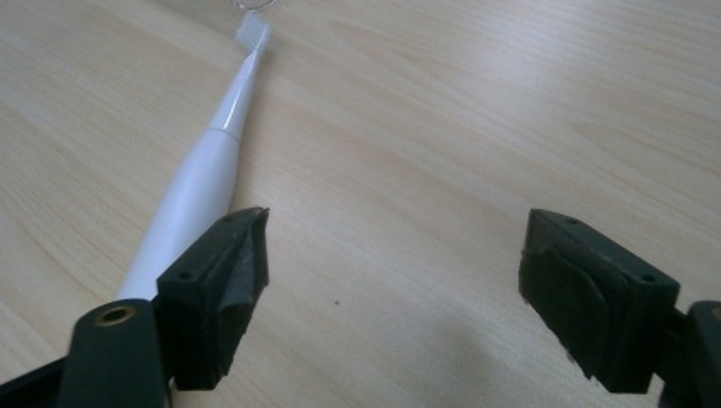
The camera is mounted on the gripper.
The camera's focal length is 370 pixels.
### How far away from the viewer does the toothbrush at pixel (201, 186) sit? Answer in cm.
14.7 cm

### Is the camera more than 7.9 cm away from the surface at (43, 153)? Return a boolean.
True

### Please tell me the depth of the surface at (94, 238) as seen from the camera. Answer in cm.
15.4 cm

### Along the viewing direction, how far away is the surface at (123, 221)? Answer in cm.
15.8 cm

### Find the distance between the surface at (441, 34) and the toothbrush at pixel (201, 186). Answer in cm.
15.6 cm

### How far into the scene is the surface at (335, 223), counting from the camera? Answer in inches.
6.1 in

